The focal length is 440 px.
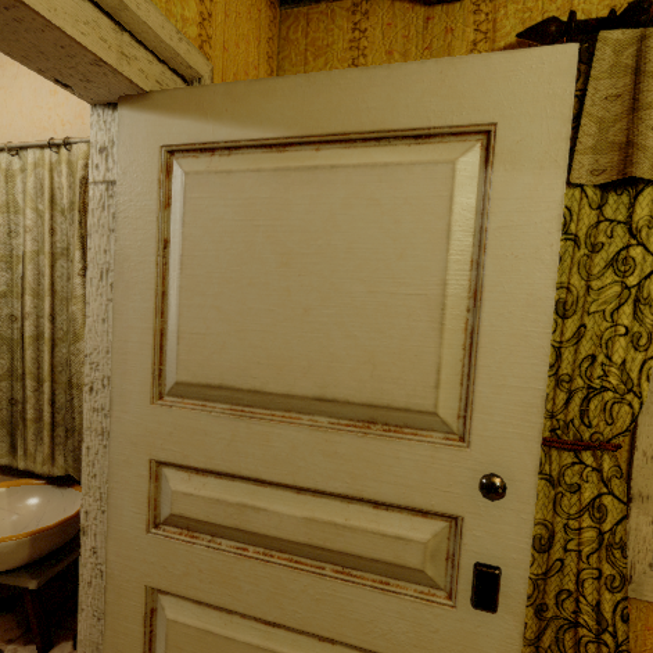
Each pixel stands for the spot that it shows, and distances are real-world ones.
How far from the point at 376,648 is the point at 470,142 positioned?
1.18 m

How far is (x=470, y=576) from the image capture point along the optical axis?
3.16ft

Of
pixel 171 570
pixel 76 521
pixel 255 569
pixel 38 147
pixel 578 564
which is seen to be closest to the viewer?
pixel 255 569

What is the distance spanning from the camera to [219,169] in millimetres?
1139

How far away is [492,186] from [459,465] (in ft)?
1.98

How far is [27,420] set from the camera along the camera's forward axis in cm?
235

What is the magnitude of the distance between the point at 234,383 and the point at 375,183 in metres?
0.59

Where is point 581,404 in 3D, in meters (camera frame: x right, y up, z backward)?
(0.90, -0.28, -1.57)

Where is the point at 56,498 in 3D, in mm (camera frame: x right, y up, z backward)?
(-1462, -934, -2348)

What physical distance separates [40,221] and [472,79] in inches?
88.6

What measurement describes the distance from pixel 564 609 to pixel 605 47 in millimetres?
1942

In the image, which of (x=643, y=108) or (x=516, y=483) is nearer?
(x=516, y=483)

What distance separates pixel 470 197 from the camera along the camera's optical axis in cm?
98

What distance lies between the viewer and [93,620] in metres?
1.31

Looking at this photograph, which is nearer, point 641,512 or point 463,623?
point 463,623

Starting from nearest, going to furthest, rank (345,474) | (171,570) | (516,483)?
(516,483) → (345,474) → (171,570)

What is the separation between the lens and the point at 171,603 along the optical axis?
47.7 inches

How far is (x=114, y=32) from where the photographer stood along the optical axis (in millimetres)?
1078

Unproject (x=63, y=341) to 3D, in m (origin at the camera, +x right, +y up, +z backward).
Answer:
(-1.37, -0.08, -2.30)

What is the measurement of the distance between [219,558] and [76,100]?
2384mm

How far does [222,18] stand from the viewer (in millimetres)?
1581

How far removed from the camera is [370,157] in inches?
40.6

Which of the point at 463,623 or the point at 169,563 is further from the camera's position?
the point at 169,563
